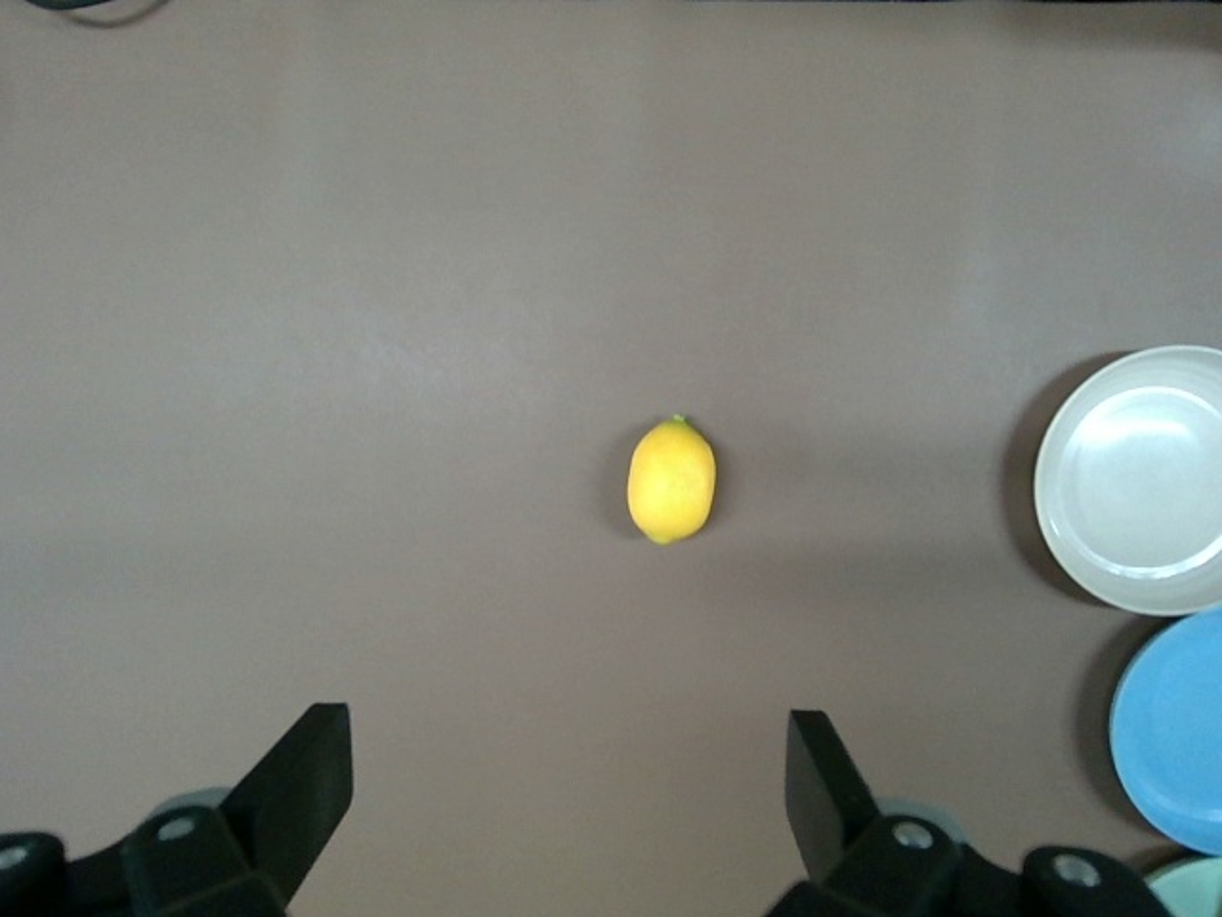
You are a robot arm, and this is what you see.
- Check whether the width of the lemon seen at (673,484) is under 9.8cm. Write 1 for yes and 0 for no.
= 1
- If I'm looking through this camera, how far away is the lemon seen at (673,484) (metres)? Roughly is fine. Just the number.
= 0.51
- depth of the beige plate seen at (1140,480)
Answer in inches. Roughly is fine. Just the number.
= 21
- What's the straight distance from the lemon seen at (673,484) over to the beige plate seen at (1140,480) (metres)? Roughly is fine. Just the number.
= 0.35
